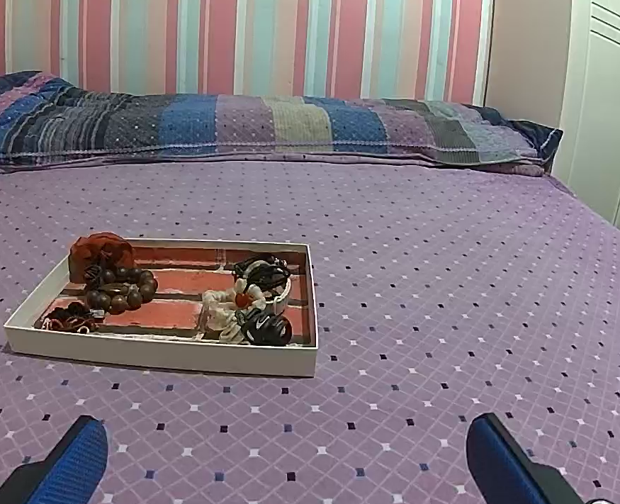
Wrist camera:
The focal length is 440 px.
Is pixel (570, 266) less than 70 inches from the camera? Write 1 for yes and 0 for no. 1
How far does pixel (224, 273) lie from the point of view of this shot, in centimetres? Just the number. 59.7
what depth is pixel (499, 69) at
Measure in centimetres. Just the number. 171.8
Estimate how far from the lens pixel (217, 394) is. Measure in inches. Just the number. 15.0
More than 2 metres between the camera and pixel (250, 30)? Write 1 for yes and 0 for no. 0
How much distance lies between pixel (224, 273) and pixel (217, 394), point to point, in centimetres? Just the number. 24.2
